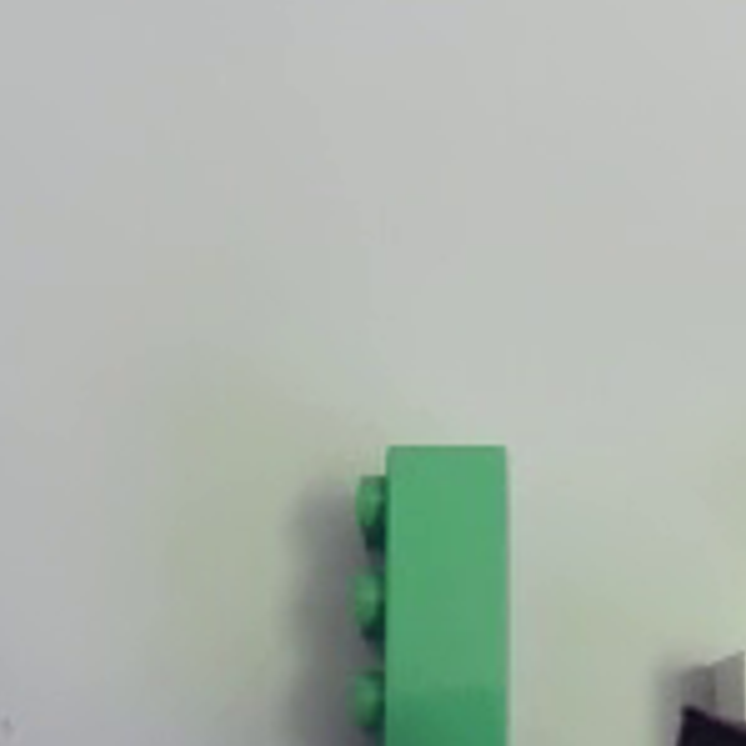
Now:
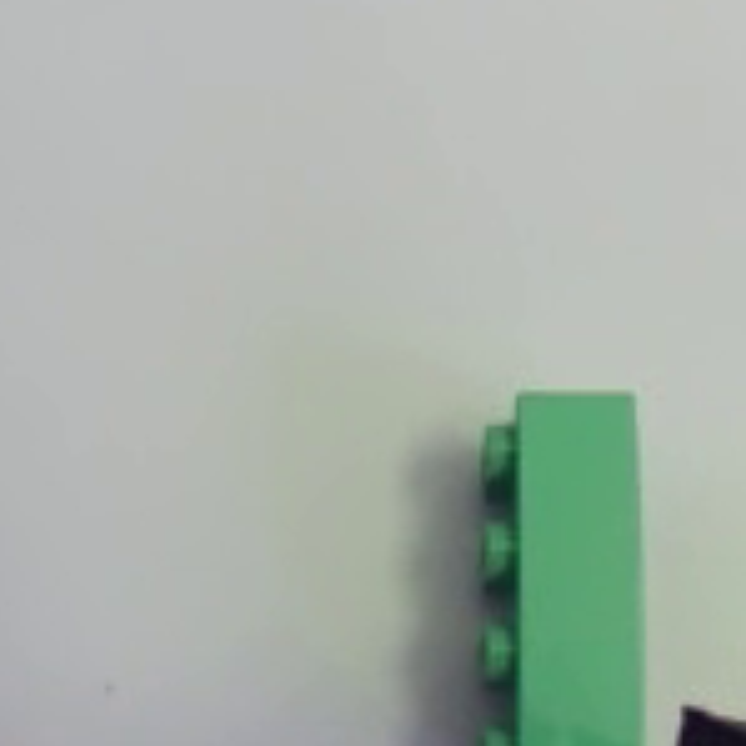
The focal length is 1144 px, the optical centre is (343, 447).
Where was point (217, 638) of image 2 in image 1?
[108, 680]
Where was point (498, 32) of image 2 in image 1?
[397, 78]
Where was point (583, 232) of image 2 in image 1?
[474, 280]
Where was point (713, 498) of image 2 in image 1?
[599, 545]
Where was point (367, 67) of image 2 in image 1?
[267, 115]
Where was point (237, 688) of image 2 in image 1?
[127, 729]
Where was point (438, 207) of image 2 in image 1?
[330, 255]
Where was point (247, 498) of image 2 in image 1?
[138, 543]
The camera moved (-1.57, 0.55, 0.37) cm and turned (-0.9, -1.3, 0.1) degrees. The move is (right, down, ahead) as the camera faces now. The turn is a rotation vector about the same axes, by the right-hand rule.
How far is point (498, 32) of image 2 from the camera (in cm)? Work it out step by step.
Same point in image 1: (397, 78)
Lens distortion: too large to triangulate
Depth by eye ≈ 22.6 cm
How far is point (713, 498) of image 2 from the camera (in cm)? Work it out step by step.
Same point in image 1: (599, 545)
Lens distortion: too large to triangulate
Depth by eye ≈ 19.8 cm
